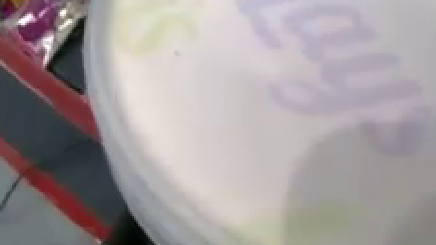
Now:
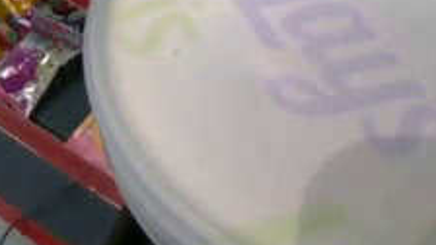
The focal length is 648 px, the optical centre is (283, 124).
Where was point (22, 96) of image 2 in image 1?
[40, 45]
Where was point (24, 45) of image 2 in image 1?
out of view
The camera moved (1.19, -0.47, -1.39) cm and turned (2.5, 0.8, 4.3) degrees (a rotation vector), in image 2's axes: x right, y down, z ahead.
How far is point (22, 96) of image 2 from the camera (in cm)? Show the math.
Match in image 1: (40, 45)
Lens distortion: small
Corrected for the turn = (40, 45) rotated by (-2.5, -0.8, -4.3) degrees = (26, 92)
Parallax in x = 26 - 22 = 4 px, too small to triangulate
Depth ~ 88.0 cm
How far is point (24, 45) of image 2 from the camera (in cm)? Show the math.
Match in image 1: out of view, so can't triangulate
Depth ~ 91.7 cm
